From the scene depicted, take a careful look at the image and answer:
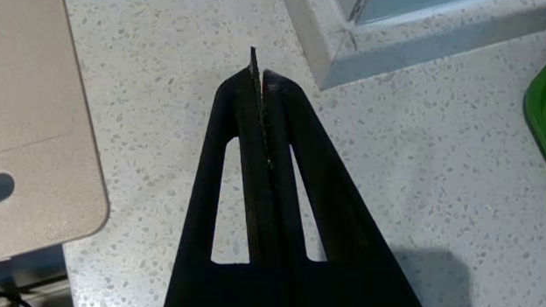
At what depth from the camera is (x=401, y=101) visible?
339 millimetres

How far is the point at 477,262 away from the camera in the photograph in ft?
1.038

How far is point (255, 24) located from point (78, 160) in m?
0.133

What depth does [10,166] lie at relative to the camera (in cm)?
29.8

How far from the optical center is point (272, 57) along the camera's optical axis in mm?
336

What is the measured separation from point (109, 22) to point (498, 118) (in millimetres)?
237

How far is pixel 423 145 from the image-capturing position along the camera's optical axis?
0.332 m

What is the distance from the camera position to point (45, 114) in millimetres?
306

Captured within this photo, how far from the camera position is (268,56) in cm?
33.6

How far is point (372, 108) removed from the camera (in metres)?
0.336

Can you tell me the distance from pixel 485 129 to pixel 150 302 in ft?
0.698

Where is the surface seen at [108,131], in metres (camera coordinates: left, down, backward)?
(0.094, -0.012, -0.311)

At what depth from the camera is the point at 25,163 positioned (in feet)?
0.980

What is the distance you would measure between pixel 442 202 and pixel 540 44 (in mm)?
126

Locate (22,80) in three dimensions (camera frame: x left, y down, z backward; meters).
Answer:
(0.145, -0.042, -0.308)

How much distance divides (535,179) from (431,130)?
0.204ft

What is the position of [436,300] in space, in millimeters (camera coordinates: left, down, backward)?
(-83, 76, -309)
